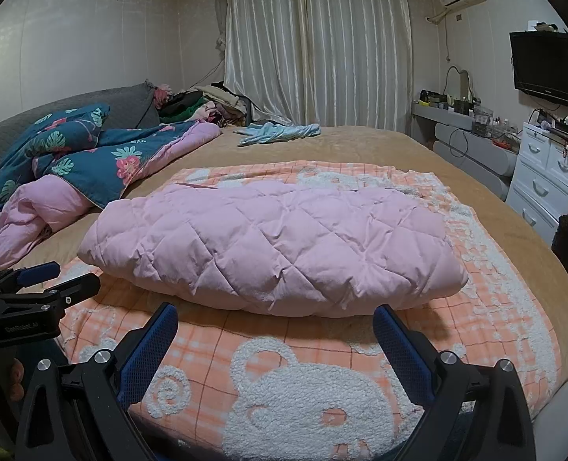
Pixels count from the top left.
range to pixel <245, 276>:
26 cm
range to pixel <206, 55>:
237 cm
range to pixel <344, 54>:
218 cm
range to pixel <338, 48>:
214 cm
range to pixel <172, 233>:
30 cm
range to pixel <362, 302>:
24 cm
